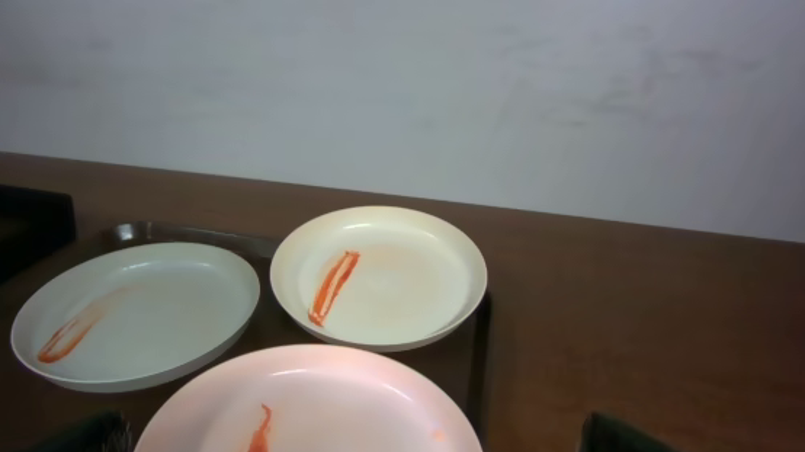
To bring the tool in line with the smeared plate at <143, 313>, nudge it left.
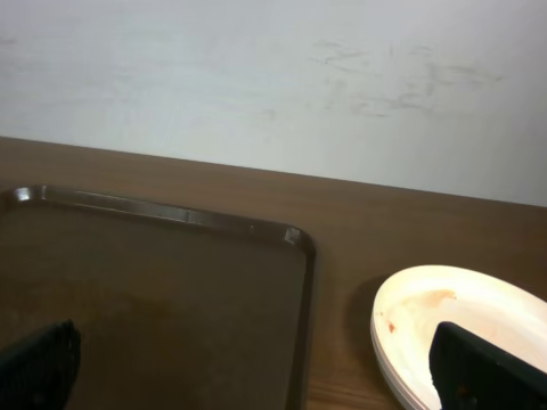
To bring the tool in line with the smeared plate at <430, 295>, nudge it right.
